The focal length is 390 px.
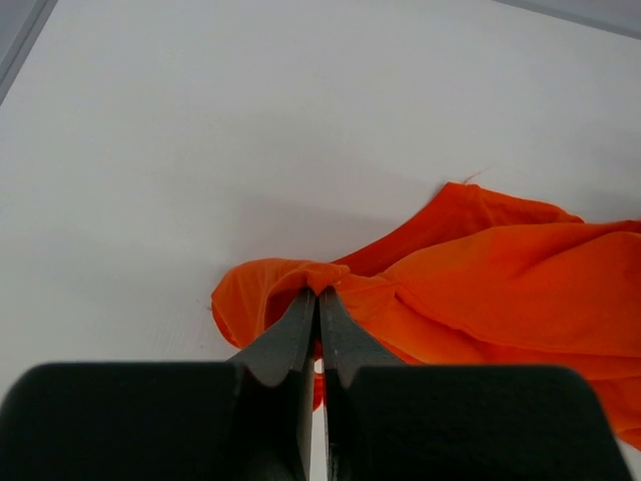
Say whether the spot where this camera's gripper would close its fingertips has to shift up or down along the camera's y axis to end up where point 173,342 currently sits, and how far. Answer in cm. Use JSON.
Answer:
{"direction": "down", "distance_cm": 6.5}

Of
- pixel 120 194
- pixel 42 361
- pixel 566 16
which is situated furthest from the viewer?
pixel 566 16

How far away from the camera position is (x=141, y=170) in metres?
0.375

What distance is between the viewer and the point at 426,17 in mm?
453

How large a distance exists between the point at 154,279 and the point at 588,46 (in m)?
0.543

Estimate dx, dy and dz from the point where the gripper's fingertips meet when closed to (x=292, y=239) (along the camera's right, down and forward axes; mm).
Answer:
(-26, -23, 217)

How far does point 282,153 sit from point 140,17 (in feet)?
0.748

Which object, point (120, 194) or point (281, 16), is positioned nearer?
point (120, 194)

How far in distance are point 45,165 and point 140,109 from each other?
0.340 feet

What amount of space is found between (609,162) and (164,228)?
46.1cm

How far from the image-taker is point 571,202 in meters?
0.399

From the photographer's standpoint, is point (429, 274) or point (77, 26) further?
point (77, 26)

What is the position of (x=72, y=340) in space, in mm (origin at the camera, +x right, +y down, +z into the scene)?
(-212, 79, 330)

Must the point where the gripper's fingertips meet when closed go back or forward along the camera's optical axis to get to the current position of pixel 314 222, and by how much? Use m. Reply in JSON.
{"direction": "forward", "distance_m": 0.223}

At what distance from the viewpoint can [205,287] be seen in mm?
349

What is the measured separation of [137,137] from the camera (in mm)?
384

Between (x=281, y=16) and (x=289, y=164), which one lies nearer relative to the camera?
(x=289, y=164)

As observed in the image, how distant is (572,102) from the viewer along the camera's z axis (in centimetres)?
43.3

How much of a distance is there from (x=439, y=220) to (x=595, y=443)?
363mm

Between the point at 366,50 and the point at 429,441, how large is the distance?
46.8 cm

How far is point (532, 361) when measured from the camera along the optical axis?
319 millimetres

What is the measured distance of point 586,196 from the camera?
403 millimetres

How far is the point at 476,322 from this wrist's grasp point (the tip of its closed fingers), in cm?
21.8

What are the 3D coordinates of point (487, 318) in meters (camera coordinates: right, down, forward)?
(0.136, 0.059, 0.324)

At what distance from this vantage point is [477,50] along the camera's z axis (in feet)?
1.457

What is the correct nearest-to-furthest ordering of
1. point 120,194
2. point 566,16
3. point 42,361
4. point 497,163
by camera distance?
point 42,361
point 120,194
point 497,163
point 566,16

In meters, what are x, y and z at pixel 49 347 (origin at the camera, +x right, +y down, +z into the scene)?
(-0.230, 0.085, 0.328)
